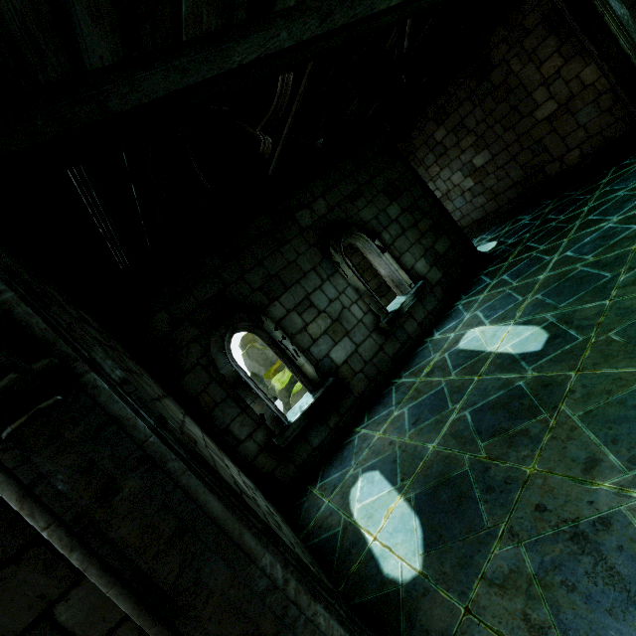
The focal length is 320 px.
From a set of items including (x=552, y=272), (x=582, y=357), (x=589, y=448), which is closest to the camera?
(x=589, y=448)

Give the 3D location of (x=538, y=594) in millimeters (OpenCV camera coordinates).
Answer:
(1453, 1827, 2100)

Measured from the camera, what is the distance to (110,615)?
196 centimetres

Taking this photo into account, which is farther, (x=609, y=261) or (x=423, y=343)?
(x=423, y=343)

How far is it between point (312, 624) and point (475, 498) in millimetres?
1905

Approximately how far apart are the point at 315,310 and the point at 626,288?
4.45 metres

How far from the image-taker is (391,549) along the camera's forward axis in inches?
125

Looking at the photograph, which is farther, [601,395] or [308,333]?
[308,333]

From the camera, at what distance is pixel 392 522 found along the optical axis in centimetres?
345

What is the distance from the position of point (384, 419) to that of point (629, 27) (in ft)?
30.3

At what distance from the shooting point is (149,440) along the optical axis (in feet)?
5.52

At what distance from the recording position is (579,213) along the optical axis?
259 inches

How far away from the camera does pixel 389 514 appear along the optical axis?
141 inches

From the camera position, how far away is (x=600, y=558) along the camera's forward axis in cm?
203

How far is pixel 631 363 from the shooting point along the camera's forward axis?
2.99 m

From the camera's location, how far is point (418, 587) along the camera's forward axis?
268cm

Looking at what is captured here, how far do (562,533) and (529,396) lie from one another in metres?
1.55

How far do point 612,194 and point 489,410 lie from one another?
567 centimetres

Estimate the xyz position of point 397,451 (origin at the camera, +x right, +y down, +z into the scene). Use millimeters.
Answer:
(1091, 1845, 4391)

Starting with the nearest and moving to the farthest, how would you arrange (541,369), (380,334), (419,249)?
1. (541,369)
2. (380,334)
3. (419,249)

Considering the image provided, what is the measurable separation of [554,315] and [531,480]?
103 inches

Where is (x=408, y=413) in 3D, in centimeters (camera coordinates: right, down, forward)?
(142, 149, 495)

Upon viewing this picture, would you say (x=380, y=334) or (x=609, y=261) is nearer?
(x=609, y=261)
